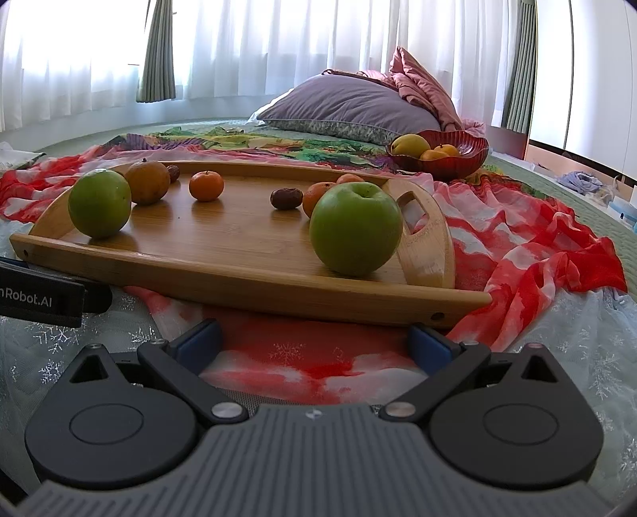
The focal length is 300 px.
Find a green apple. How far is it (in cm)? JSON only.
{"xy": [357, 221], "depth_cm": 16.2}
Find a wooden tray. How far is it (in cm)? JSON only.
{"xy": [237, 252], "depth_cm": 20.4}
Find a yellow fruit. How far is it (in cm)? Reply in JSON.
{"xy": [412, 144], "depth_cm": 53.1}
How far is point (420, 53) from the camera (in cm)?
132.9
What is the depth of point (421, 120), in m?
0.851
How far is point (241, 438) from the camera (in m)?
0.048
